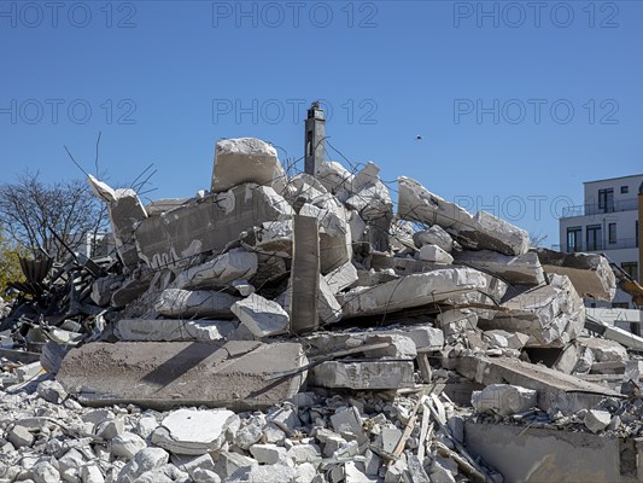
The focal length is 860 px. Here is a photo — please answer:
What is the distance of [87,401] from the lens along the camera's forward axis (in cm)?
780

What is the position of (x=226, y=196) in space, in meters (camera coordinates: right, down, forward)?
(-1.14, -0.54, 10.34)

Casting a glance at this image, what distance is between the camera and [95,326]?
1116 centimetres

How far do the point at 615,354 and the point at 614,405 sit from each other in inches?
182

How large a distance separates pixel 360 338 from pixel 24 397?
10.3 feet

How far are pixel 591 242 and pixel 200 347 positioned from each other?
34.4 meters

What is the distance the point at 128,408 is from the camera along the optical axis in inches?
301

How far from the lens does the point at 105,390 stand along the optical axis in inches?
313

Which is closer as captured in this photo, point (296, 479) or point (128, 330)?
point (296, 479)

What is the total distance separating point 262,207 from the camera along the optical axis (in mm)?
10070

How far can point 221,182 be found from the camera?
1029cm

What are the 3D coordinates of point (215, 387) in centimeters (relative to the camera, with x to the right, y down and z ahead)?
(-95, 130, 771)

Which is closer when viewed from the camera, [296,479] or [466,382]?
[296,479]

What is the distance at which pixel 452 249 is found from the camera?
1091 cm

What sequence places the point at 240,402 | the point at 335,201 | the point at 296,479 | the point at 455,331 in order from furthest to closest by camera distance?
1. the point at 335,201
2. the point at 455,331
3. the point at 240,402
4. the point at 296,479

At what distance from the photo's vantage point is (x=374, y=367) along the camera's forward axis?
7527mm

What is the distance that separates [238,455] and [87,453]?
3.77ft

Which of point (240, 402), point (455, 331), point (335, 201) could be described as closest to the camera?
point (240, 402)

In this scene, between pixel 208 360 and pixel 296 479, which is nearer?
pixel 296 479

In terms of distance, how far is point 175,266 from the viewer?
34.9ft

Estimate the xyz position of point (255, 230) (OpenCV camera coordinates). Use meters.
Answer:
(-0.73, -0.13, 9.49)

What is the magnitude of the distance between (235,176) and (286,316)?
2.48 metres

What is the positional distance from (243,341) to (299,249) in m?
1.23
